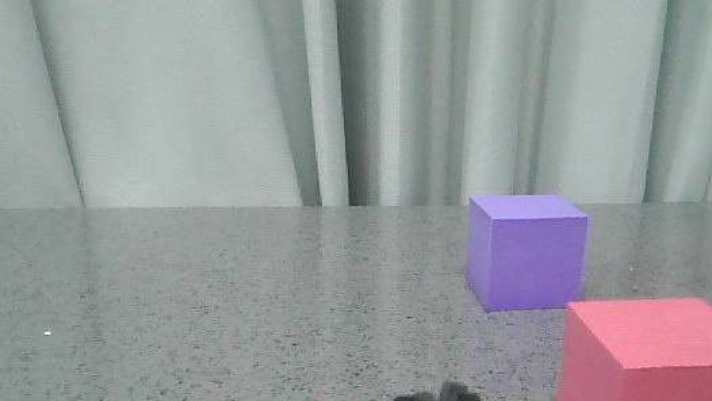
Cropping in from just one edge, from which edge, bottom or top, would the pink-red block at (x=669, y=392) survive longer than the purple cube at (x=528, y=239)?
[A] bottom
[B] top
[B] top
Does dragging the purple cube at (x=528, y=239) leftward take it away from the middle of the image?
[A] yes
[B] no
[B] no
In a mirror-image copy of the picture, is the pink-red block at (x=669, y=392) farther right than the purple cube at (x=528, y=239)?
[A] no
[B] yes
[A] no
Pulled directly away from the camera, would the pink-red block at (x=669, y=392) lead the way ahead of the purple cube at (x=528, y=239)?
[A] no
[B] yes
[A] no
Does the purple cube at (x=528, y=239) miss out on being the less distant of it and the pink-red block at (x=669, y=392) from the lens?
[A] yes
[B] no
[A] yes
